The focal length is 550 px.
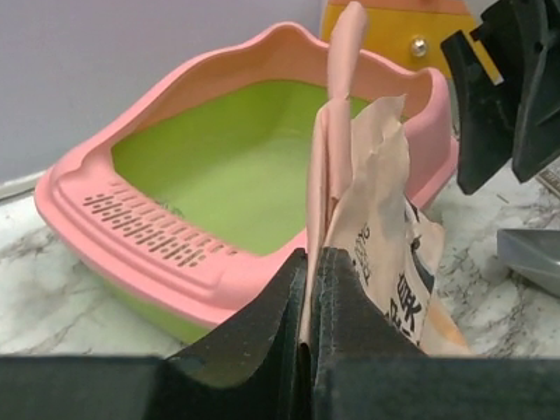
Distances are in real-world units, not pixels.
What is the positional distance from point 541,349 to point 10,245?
1.603 feet

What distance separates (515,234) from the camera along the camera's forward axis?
52.1 cm

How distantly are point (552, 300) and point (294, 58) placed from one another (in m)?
0.379

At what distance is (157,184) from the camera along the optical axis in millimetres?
591

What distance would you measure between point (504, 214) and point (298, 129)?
0.268m

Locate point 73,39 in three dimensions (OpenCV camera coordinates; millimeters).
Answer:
(-216, -180, 599)

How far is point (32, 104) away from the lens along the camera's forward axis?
23.92 inches

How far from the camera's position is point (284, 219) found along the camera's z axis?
0.573 meters

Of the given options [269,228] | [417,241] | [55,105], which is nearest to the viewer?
[417,241]

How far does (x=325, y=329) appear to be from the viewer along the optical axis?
8.9cm

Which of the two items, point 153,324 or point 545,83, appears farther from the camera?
point 153,324

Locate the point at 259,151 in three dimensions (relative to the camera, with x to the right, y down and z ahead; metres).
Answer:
(-0.023, -0.071, 0.673)

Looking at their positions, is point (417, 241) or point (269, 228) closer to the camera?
point (417, 241)

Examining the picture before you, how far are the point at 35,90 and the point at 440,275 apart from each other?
458 mm

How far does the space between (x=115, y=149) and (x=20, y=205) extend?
15.0cm

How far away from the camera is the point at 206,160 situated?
2.076 feet

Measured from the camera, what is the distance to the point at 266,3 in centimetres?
72.2

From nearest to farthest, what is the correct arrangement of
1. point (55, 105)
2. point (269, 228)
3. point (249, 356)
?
point (249, 356), point (269, 228), point (55, 105)

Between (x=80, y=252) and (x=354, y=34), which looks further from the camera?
(x=80, y=252)

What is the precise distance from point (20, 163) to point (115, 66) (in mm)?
148

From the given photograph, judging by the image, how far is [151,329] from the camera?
0.462 metres

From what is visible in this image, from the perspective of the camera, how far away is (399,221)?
0.212 metres

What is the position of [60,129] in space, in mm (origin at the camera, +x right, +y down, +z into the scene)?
(-243, -90, 640)
